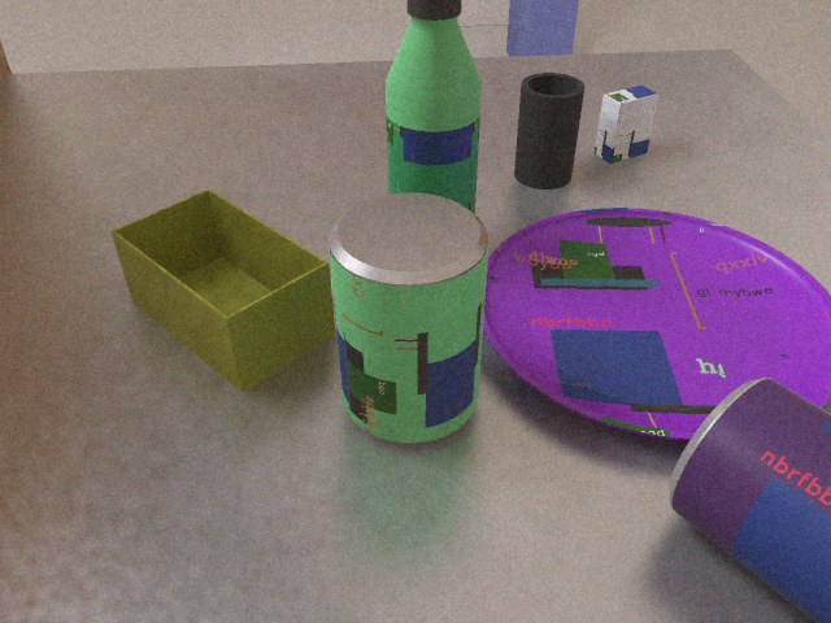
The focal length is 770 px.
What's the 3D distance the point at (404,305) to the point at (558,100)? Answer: 28.2 cm
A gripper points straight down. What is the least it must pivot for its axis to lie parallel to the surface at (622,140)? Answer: 0°
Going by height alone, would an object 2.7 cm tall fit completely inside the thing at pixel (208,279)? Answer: yep
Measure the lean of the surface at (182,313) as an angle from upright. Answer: 0°
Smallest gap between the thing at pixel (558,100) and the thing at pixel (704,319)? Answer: 5.7 cm
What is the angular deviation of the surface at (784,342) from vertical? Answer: 81°
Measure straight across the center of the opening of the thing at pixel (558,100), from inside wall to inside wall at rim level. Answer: 3.6 cm
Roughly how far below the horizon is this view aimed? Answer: 39°
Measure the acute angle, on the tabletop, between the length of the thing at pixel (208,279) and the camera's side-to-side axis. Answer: 44°
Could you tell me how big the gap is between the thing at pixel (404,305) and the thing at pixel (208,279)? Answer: 3.3 cm
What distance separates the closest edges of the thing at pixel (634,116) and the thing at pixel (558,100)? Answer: 3.5 cm
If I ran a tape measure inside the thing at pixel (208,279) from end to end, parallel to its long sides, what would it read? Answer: 11.4 cm
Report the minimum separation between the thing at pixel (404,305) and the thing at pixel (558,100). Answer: 20.8 cm
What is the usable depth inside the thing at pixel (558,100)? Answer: 7.3 cm
